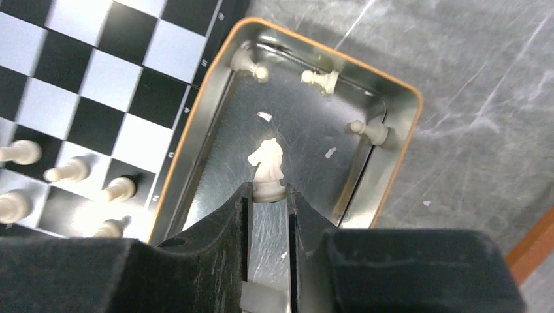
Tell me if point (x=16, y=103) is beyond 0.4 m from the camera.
No
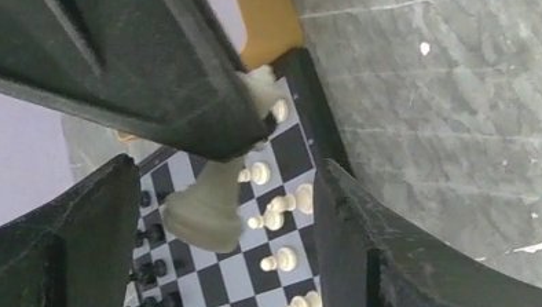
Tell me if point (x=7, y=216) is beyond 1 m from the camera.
No
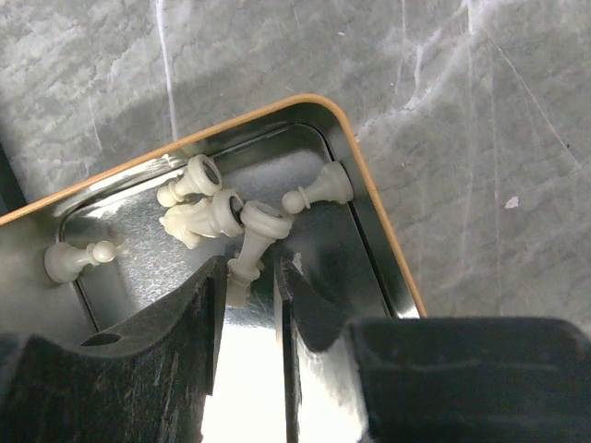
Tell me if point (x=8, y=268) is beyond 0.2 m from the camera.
No
